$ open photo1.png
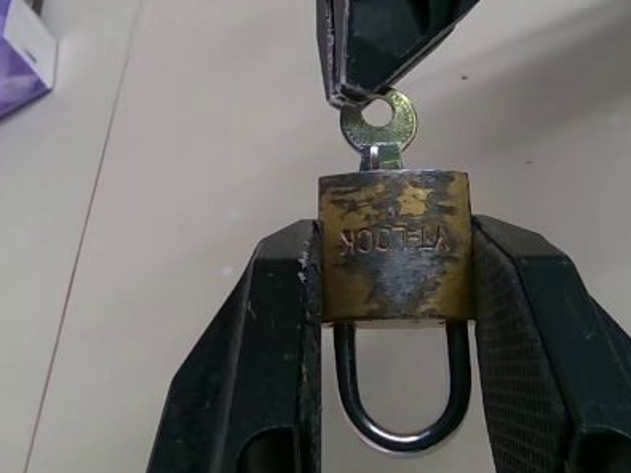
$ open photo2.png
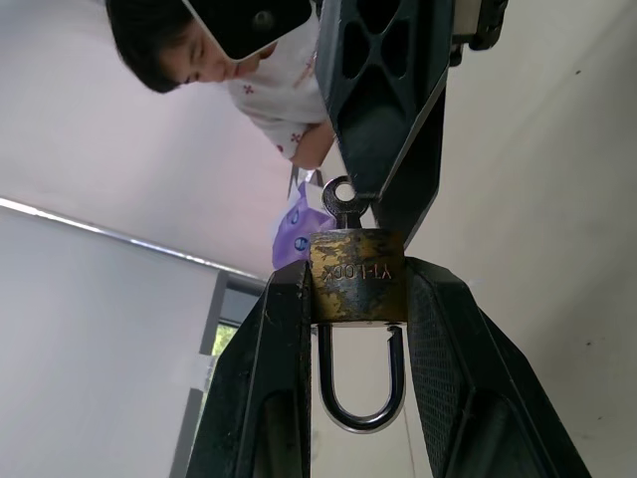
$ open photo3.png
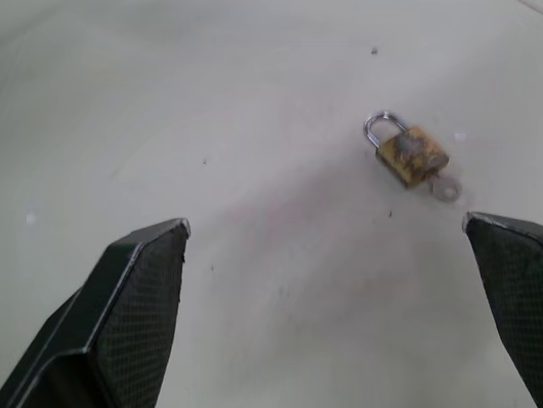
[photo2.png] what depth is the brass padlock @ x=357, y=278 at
93mm.

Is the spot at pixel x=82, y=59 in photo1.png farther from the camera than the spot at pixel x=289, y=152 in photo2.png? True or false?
False.

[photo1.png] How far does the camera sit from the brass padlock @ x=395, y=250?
94mm.

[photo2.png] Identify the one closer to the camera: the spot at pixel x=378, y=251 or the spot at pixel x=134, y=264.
The spot at pixel x=378, y=251.

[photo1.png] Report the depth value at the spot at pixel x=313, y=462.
66mm.

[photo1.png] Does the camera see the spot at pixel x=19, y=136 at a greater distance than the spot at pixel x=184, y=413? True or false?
True.

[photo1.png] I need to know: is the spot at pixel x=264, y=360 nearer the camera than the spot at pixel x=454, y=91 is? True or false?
True.

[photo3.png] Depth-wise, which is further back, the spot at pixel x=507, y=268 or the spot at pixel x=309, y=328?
The spot at pixel x=309, y=328.

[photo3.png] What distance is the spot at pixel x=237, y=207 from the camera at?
178mm.

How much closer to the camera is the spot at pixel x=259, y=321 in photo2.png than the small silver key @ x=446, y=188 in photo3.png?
95mm.

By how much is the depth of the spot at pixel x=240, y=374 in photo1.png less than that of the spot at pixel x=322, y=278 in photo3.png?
88mm.

